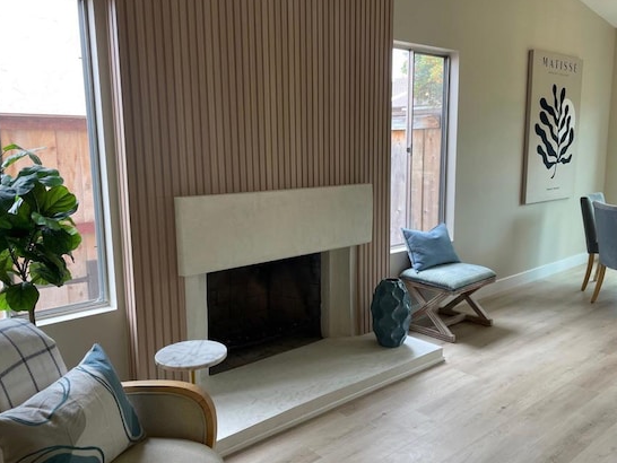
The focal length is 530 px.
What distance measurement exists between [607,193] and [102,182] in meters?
5.74

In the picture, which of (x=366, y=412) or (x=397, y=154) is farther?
(x=397, y=154)

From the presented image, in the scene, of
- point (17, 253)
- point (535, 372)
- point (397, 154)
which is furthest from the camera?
point (397, 154)

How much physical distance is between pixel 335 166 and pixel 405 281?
3.69 ft

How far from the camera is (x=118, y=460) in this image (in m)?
1.67

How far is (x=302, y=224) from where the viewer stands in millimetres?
3183

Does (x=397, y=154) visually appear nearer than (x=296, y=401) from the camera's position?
No

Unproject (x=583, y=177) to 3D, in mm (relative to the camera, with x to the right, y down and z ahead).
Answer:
(3062, -597, 5829)

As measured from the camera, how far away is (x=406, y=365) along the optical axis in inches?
126

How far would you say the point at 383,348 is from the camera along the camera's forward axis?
3.41m

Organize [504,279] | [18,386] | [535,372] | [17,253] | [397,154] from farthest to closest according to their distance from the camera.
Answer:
[504,279], [397,154], [535,372], [17,253], [18,386]

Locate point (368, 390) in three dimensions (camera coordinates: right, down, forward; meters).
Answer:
(0.34, 0.90, 3.00)

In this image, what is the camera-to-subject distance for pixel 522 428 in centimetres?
260

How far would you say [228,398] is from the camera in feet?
9.15

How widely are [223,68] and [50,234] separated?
123cm

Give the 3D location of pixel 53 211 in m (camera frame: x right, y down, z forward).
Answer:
(-0.99, -0.08, 2.08)

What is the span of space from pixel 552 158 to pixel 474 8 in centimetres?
181

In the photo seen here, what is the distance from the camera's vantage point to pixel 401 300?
336 centimetres

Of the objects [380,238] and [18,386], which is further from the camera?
[380,238]

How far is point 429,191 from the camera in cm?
438

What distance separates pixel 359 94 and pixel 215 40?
1080mm

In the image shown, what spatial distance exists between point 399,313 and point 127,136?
6.34 ft

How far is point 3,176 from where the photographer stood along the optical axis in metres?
2.06
